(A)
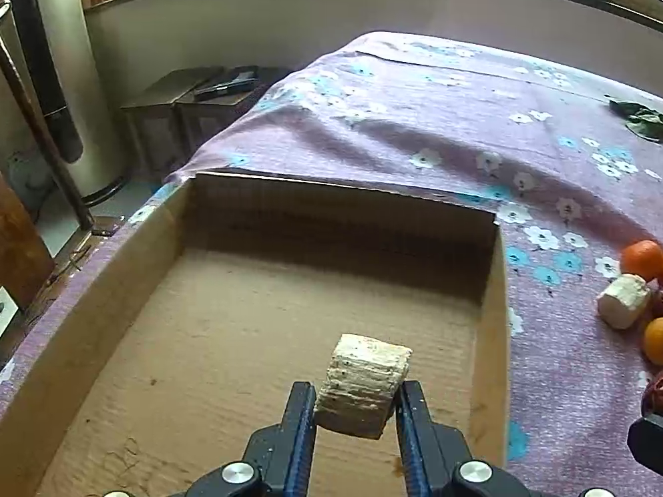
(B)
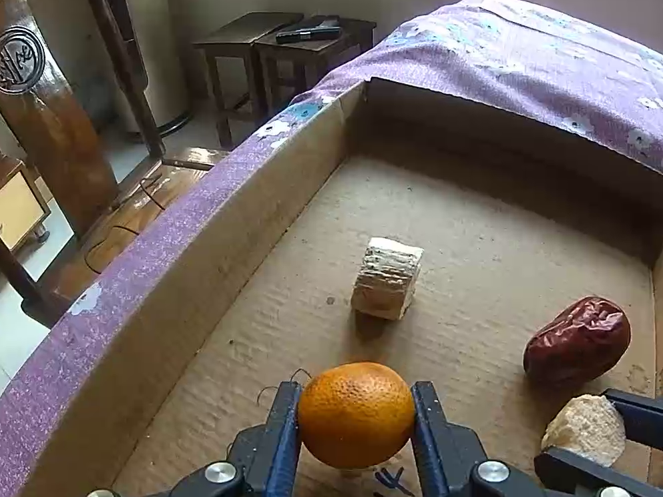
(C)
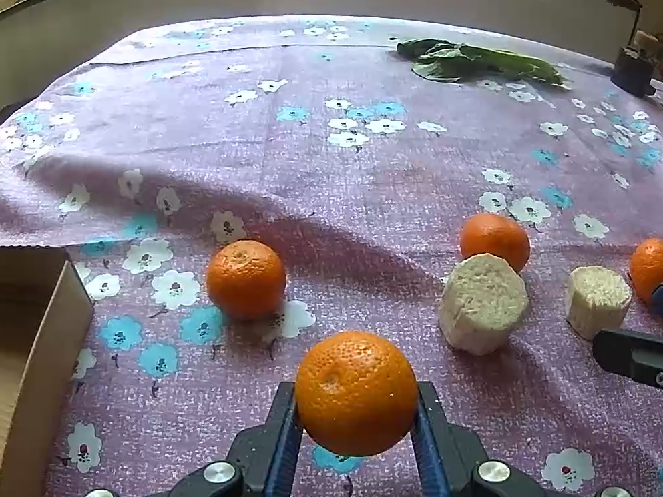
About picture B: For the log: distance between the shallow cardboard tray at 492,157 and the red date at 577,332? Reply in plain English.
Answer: Looks like 13.7 cm.
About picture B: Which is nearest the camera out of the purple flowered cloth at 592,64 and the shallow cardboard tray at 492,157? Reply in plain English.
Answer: The nearer one is the shallow cardboard tray.
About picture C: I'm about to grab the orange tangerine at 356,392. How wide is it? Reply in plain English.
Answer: Approximately 3.4 cm.
